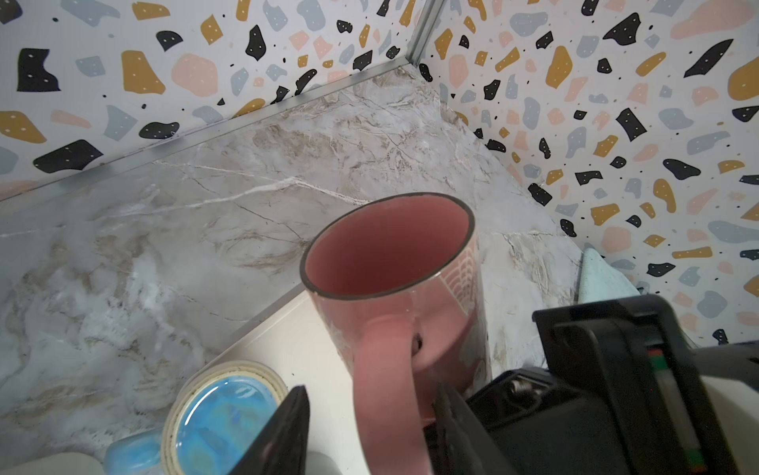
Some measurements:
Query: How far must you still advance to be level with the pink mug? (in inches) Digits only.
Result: 0.4
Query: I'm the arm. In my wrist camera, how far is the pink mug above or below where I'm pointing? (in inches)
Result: 1.1 up
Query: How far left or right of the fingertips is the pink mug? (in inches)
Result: 0.5 right
